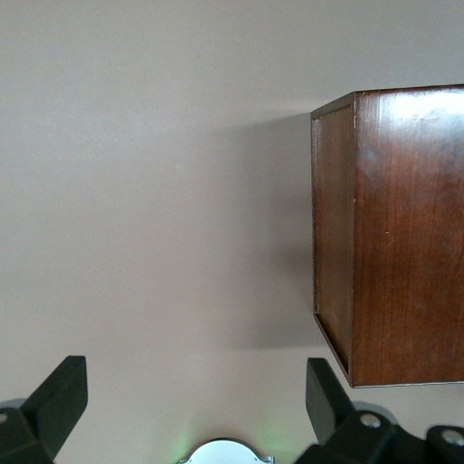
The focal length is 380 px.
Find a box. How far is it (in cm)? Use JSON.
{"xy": [429, 232], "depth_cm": 41.2}
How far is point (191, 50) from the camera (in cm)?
57.5
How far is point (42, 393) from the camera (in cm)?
11.9
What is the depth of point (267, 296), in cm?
65.7
